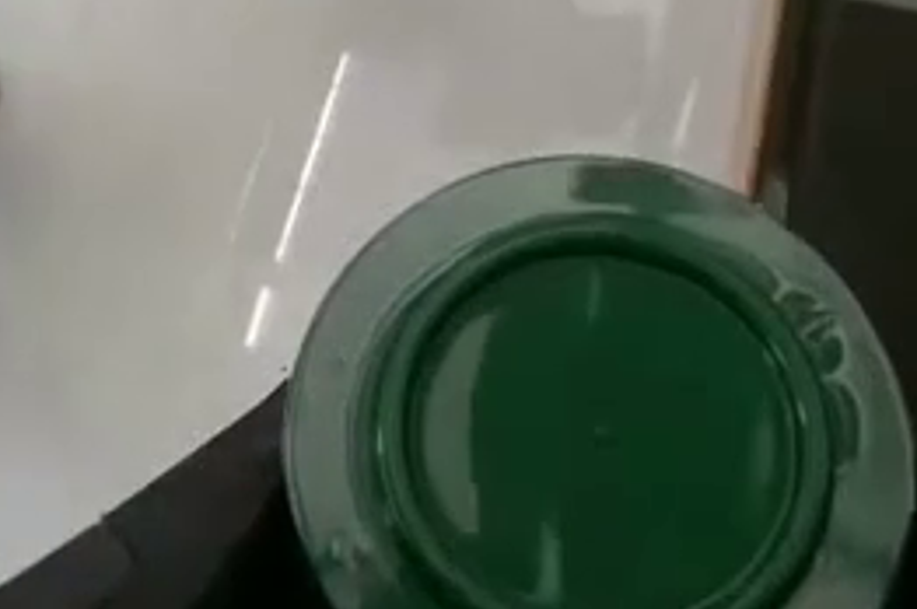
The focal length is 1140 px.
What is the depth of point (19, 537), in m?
0.339
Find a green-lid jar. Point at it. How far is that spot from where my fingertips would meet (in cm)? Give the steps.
Where the fingertips would meet: pixel (570, 426), depth ≈ 11.0 cm
Green-lid jar: pixel (600, 456), depth ≈ 8.0 cm
Ahead = object depth − fingertip depth = 8.0 − 11.0 = -3.0 cm
Right of the fingertips ≈ -0.1 cm
Down from the fingertips ≈ -0.3 cm
Total distance = √(ahead² + right² + down²) = √((-3.0)² + (-0.1)² + (-0.3)²) = 3.0 cm
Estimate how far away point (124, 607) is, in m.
0.064
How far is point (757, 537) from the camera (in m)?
0.078
